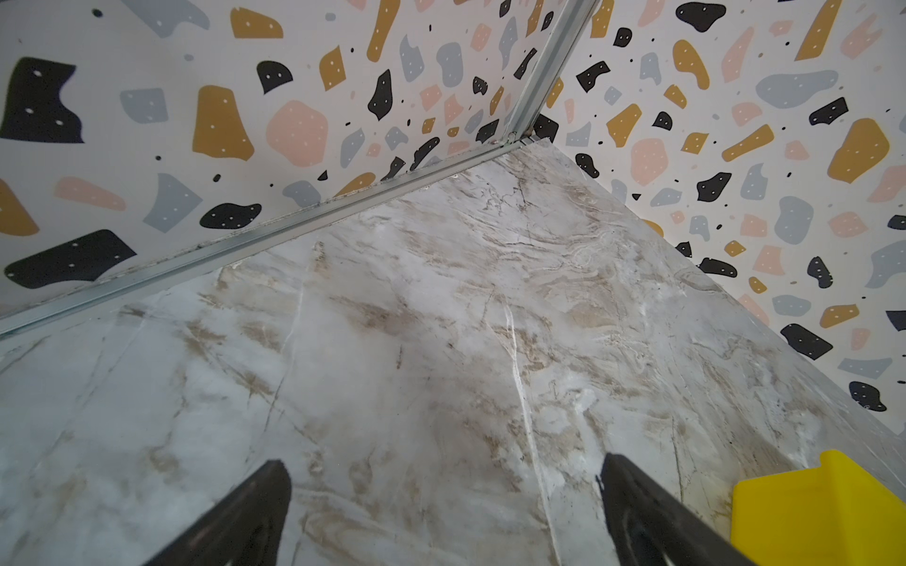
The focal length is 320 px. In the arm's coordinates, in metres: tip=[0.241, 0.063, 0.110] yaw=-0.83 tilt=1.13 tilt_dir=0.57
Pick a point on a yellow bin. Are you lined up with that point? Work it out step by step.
Yellow bin: pixel (822, 515)
Spot straight below the gripper: (378, 510)
Error right in the image ≈ 0.271 m
Error up in the image ≈ -0.003 m
Image right, in the arm's axes = (cos(yaw), sin(yaw)) = (cos(-0.83), sin(-0.83)) = (0.675, -0.738)
Image up, in the arm's axes = (-sin(yaw), cos(yaw)) = (0.738, 0.675)
Move = error right · image right + error up · image up = 0.271 · (0.675, -0.738) + (-0.003) · (0.738, 0.675) = (0.181, -0.202) m
New position = tip + move = (0.241, 0.063) + (0.181, -0.202) = (0.422, -0.139) m
Length of the move = √(0.181² + (-0.202)²) = 0.271 m
Lined up (within 0.02 m)? 0.271 ≥ 0.02, so no
